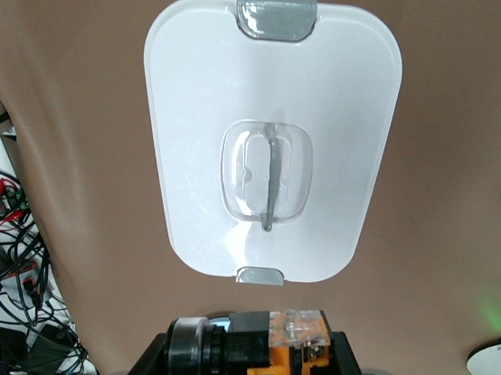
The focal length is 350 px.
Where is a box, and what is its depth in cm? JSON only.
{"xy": [271, 117], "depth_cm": 34.0}
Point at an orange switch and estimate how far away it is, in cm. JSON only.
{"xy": [277, 364], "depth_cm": 13.6}
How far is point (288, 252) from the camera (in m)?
0.45
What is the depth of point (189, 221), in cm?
42.3
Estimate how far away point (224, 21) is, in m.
0.29
